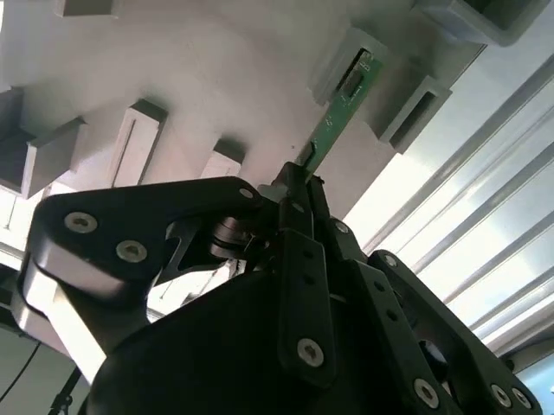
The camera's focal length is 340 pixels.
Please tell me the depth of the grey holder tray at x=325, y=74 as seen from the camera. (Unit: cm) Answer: 16.2 centimetres
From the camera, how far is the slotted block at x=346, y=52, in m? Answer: 0.146 metres
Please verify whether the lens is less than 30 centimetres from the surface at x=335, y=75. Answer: yes
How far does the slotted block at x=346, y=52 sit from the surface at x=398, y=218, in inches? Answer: 4.6 inches
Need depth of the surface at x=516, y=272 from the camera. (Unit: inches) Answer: 9.4 inches
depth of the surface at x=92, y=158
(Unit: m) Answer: 0.199 metres
